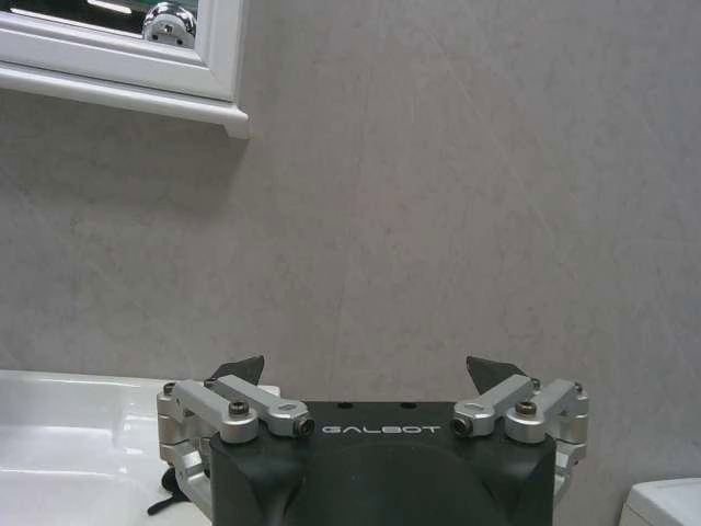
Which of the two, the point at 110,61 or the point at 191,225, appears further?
the point at 191,225

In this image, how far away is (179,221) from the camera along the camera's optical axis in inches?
22.94

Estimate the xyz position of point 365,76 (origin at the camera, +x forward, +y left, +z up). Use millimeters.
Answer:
(582, -26, 258)

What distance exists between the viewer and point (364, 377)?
66.2cm

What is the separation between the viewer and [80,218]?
22.22 inches

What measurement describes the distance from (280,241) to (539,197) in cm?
39.4

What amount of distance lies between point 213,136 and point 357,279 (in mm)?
281

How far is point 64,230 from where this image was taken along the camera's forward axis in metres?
0.564

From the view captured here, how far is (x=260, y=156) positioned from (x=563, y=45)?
464mm

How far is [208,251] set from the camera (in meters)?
0.595

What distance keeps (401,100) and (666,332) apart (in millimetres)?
594

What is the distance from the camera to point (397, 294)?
0.644 m

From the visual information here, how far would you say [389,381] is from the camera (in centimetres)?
66.9

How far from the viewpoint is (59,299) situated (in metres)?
0.579

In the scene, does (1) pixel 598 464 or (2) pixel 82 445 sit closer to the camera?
(2) pixel 82 445

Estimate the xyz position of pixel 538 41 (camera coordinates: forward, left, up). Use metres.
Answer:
(0.608, -0.275, 0.320)

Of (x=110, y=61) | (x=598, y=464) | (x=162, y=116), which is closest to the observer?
(x=110, y=61)

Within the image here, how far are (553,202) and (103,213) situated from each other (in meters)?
0.647

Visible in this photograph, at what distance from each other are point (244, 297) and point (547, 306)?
0.471m

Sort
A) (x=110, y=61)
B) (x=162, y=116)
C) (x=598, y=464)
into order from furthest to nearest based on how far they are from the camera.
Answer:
1. (x=598, y=464)
2. (x=162, y=116)
3. (x=110, y=61)

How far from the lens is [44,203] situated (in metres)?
0.555

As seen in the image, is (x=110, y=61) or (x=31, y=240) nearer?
(x=110, y=61)

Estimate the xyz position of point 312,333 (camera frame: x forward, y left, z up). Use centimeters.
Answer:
(63.8, 4.9, -10.2)
